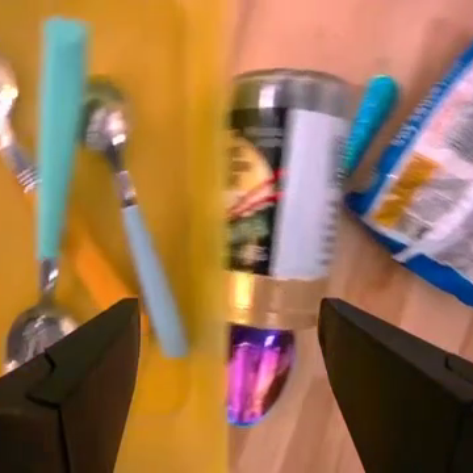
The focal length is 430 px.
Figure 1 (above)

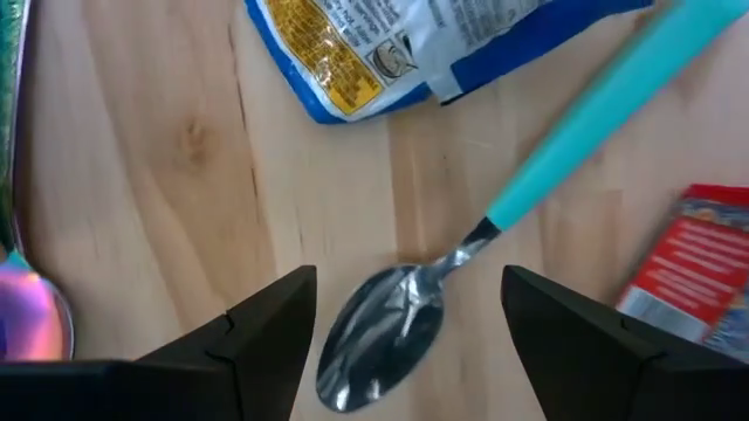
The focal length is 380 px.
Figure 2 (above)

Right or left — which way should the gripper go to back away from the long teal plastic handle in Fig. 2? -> left
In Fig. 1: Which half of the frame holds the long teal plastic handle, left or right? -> left
